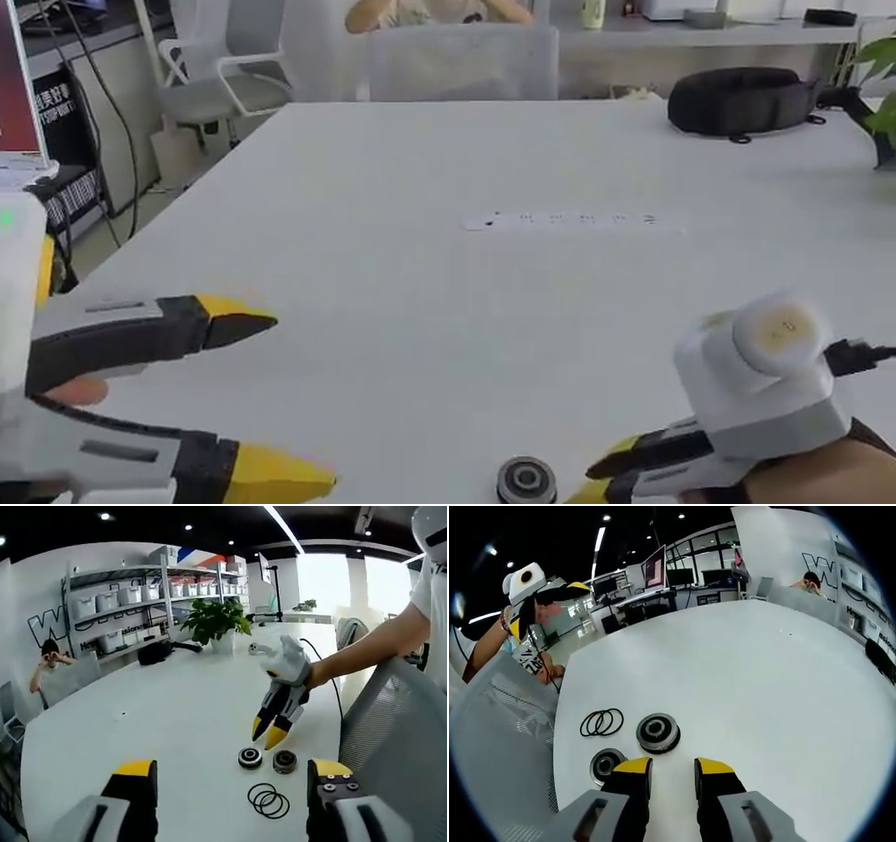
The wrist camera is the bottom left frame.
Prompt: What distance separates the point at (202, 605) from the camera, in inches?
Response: 35.8 in

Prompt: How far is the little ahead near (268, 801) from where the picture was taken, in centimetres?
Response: 21.2 cm

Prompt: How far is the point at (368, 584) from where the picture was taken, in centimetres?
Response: 346.3 cm

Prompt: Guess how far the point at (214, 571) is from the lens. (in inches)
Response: 131.9 in

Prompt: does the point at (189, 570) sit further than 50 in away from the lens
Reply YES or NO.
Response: YES

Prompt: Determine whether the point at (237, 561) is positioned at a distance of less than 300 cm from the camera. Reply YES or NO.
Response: NO

